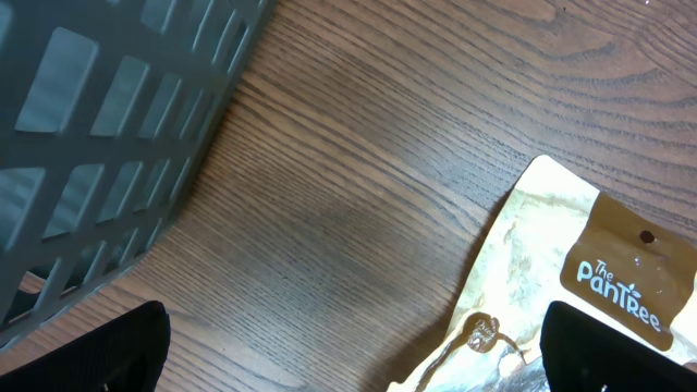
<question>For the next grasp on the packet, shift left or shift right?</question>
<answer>right</answer>
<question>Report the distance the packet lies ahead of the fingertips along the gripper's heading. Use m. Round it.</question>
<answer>0.10 meters</answer>
